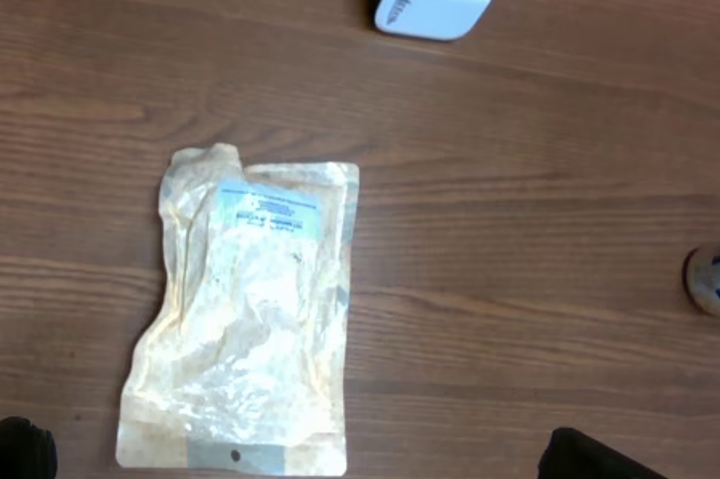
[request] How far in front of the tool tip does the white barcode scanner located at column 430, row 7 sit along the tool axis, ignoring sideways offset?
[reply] 39.5 cm
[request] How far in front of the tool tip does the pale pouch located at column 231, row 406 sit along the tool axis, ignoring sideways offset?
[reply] 19.9 cm
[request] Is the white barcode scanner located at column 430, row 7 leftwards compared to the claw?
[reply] No
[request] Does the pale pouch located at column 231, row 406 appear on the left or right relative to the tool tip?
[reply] Left
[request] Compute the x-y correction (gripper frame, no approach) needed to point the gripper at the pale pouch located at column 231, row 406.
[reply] 4.0 cm to the left / 16.4 cm down
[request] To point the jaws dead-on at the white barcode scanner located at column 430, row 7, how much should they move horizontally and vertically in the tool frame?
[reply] 11.0 cm to the right / 7.6 cm up
